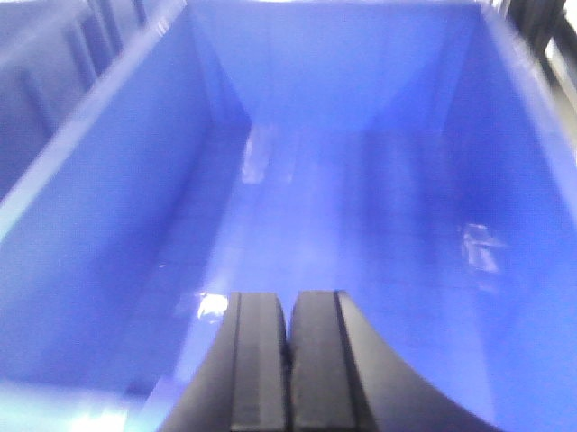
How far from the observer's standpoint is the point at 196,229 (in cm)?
46.9

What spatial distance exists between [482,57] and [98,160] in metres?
0.371

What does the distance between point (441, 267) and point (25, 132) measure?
423 millimetres

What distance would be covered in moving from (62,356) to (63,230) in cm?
8.7

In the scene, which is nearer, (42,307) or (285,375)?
(285,375)

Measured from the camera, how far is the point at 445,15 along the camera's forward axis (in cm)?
48.3

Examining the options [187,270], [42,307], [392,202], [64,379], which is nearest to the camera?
[42,307]

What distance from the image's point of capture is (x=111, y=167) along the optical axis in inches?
13.99

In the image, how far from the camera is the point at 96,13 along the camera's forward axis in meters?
0.543

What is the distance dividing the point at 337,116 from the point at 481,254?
0.259 meters

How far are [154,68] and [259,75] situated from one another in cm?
16.0

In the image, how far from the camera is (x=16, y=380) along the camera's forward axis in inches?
10.47

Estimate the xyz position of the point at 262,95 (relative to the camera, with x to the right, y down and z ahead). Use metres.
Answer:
(-0.032, -0.134, 0.569)

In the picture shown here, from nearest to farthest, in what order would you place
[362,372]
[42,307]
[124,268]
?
[362,372]
[42,307]
[124,268]

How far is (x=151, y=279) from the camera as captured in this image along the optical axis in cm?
42.3

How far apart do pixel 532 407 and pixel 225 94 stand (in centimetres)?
45.7

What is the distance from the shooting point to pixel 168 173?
0.465 metres

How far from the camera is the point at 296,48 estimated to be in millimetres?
524

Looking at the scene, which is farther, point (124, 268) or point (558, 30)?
point (558, 30)

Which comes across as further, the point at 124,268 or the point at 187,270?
the point at 187,270

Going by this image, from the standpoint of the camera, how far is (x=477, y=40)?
18.51 inches

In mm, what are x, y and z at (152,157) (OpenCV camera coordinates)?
(-129, -42, 427)

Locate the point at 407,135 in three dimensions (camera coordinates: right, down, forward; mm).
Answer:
(153, -84, 572)
